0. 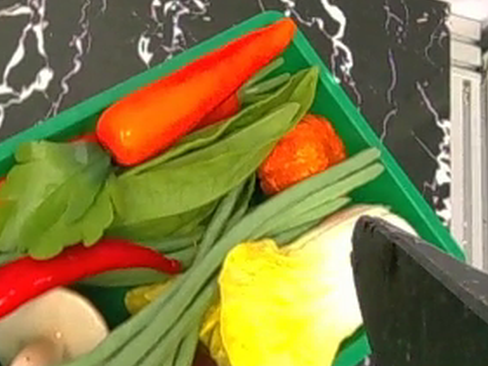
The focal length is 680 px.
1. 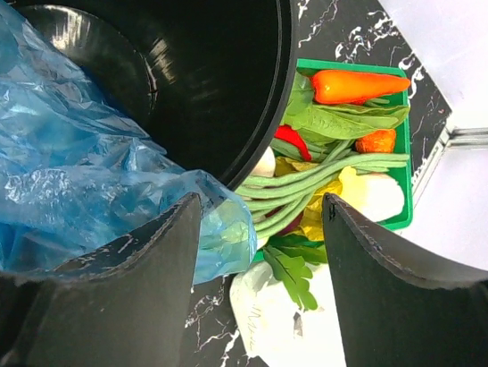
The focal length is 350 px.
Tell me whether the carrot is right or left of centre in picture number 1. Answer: Right.
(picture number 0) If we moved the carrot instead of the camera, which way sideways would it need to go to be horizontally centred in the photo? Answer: Right.
